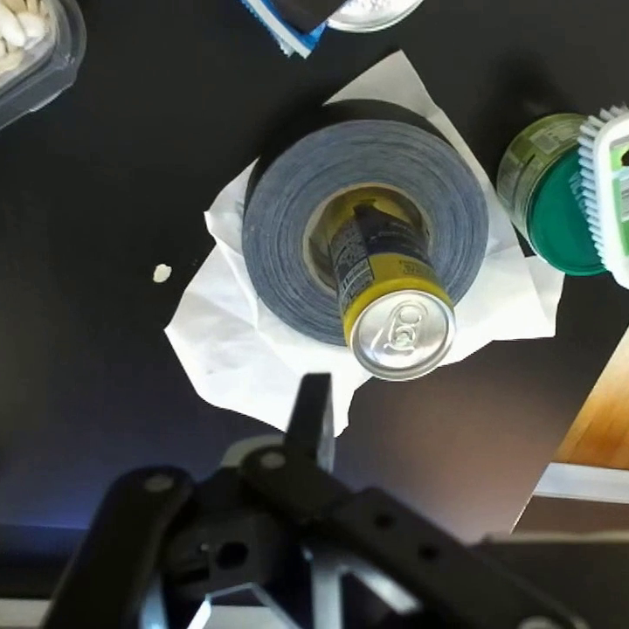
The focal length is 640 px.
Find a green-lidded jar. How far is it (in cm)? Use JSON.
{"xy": [541, 169], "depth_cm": 37.2}
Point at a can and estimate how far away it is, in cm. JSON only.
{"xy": [393, 300], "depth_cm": 30.7}
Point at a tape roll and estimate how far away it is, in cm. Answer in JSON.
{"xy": [366, 145], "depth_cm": 36.0}
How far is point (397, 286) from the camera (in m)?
0.305
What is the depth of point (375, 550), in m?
0.085
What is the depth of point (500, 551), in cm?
9.3
